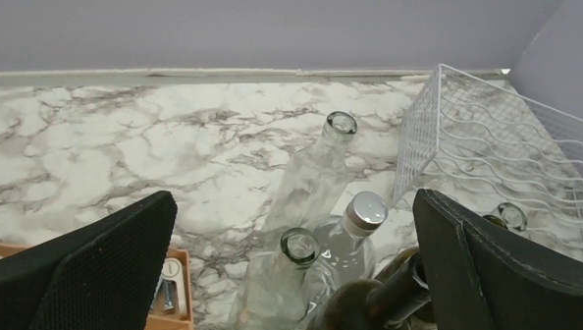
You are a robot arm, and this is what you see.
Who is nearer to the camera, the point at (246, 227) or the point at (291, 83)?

the point at (246, 227)

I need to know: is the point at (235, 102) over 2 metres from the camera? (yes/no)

no

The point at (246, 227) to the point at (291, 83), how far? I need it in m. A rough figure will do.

about 0.31 metres

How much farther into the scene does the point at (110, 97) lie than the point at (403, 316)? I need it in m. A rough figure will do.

about 0.35 metres

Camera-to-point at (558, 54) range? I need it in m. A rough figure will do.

about 0.89 metres

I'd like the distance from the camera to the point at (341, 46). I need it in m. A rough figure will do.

about 0.80 metres

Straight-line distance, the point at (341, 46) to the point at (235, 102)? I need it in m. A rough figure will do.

about 0.24 metres

